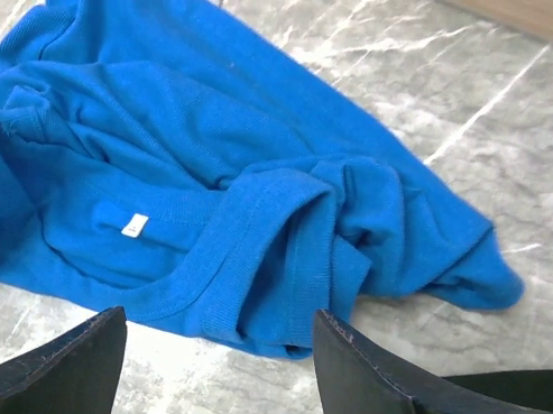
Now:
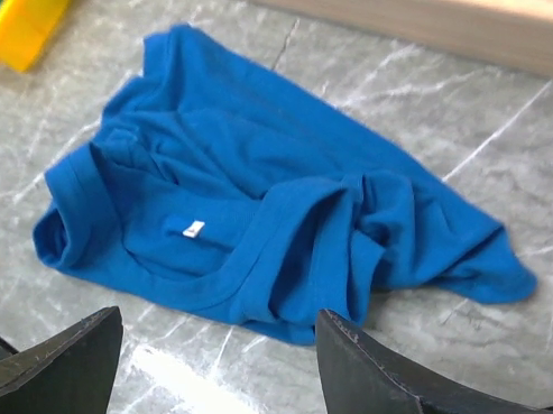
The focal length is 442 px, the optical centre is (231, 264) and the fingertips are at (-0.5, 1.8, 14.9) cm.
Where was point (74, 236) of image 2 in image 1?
out of view
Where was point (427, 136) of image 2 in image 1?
[409, 107]
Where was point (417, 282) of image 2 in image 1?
[403, 292]
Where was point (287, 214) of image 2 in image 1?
[258, 219]
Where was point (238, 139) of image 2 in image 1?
[183, 107]
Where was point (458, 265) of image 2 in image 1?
[446, 273]
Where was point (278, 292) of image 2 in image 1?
[248, 306]
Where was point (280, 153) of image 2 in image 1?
[238, 127]
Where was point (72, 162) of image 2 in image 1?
out of view
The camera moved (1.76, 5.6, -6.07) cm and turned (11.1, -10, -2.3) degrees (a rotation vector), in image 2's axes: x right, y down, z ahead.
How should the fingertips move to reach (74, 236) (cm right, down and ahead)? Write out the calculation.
Match in image 1: out of view, so can't triangulate
Estimated depth ≈ 35.9 cm
Right of the camera = (x - centre x) · depth / focal length = (74 - 231) · 35.9 / 442 = -12.8 cm
Down from the camera = (y - centre y) · depth / focal length = (236 - 264) · 35.9 / 442 = -2.3 cm
Offset = (right, down, depth) - fingertips = (-12.8, -2.3, 35.9) - (-0.5, 1.8, 14.9) = (-12.3, -4.1, 21.0) cm
Between the fingers? no
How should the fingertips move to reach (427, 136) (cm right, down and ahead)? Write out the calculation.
Match in image 1: (409, 107)
Lens distortion: small
With the camera's turn undone = (409, 107) rotated by (-11.1, 10, 2.3) degrees = (500, 198)
Disparity in x = 500 - 427 = 73 px
Pixels from centre = 500 - 231 = 269 px
Depth = (focal length · move right - pixels from centre · move ahead) / disparity = (442 · 1.76 - 269 · (-6.07)) / 73 = (777.92 - (-1632.83)) / 73 = 2410.75 / 73 = 33.0 cm
Right of the camera ≈ 14.8 cm
Down from the camera ≈ -9.7 cm
Offset = (right, down, depth) - fingertips = (14.8, -9.7, 33.0) - (-0.5, 1.8, 14.9) = (15.3, -11.5, 18.1) cm
Between the fingers? no
